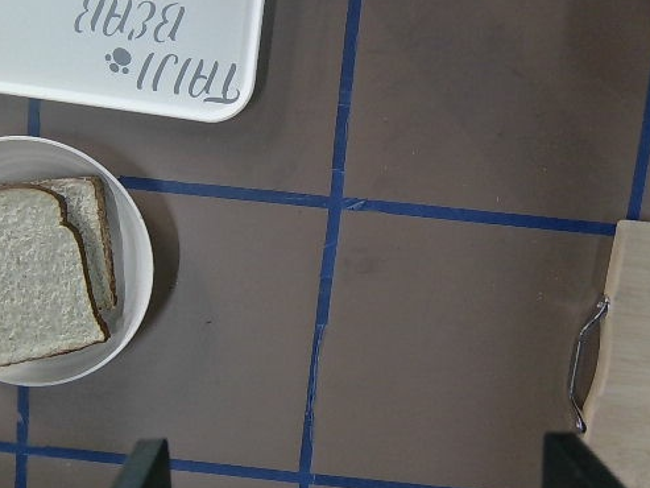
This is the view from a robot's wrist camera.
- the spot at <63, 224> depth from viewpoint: 461 mm
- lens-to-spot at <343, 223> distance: 495 mm
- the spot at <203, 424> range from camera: 522 mm
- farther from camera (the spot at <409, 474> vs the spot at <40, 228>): the spot at <409, 474>
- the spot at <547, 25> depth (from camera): 470 mm
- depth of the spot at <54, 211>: 459 mm
